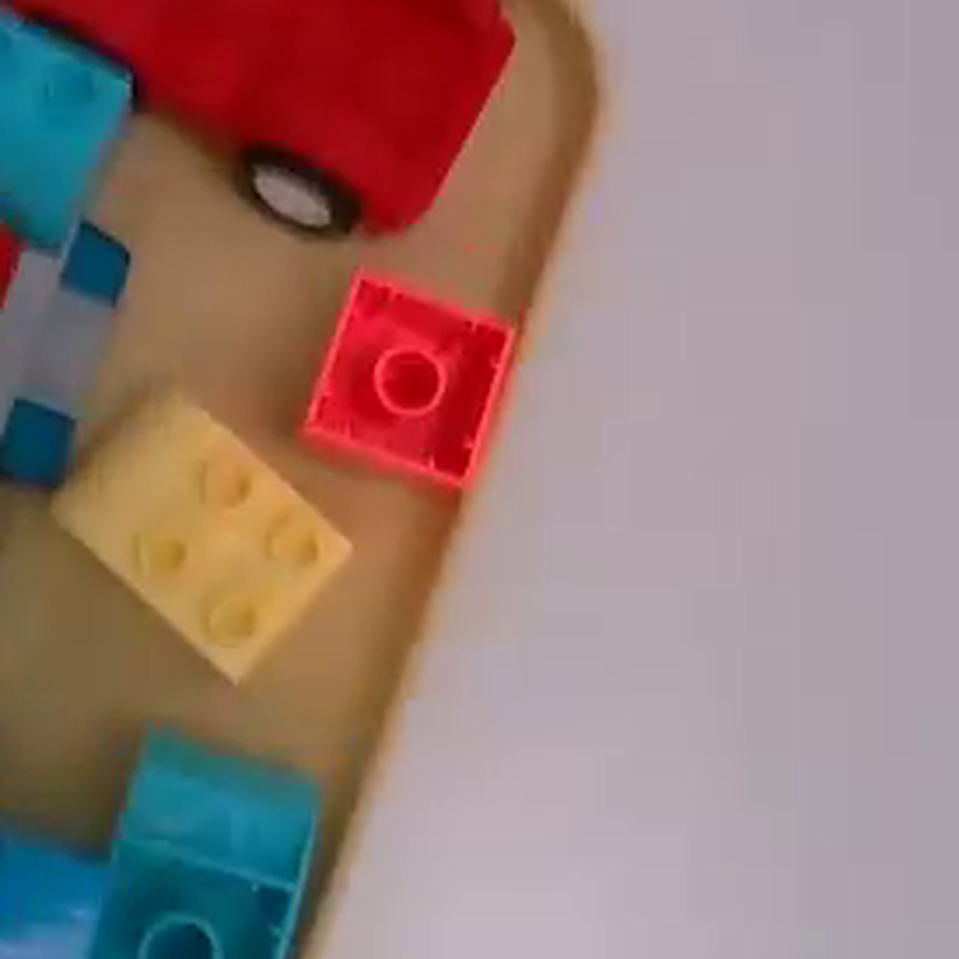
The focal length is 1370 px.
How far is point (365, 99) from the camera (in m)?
0.26
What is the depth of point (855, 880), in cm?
26.4
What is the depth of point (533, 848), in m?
0.26
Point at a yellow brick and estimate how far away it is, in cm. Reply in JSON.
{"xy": [211, 537], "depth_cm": 23.8}
